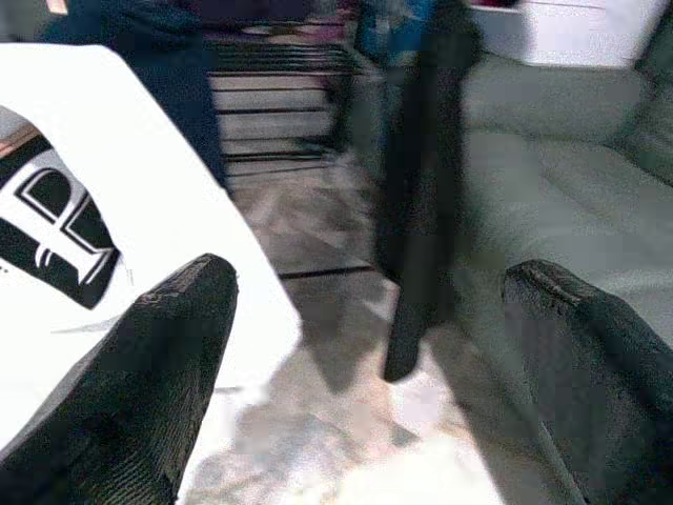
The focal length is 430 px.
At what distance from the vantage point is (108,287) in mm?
355

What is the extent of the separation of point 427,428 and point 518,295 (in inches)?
34.01

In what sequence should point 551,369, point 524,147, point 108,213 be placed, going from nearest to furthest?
point 551,369
point 108,213
point 524,147

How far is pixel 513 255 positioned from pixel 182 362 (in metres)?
0.779

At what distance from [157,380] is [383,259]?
2.094 ft

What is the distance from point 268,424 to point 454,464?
373 millimetres

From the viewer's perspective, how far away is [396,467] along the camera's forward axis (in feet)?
2.653

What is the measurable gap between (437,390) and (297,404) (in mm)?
308

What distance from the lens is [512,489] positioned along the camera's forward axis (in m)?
0.788

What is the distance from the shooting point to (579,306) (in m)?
0.073

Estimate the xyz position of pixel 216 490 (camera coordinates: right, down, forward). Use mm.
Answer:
(-220, 441, 770)

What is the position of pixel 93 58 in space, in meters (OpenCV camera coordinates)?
(-0.191, -0.148, 0.332)

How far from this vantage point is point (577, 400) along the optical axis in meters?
0.072

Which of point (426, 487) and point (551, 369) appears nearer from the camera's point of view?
point (551, 369)

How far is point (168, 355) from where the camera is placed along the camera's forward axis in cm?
6.5

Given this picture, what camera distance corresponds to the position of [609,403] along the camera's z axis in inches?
2.54

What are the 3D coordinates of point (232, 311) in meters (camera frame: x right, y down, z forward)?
(-0.024, 0.015, 0.098)

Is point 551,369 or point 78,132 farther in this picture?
point 78,132

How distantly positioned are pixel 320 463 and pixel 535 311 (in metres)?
0.828

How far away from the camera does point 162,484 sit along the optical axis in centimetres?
6.5

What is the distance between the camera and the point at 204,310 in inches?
3.08

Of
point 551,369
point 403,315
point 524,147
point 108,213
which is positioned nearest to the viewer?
point 551,369
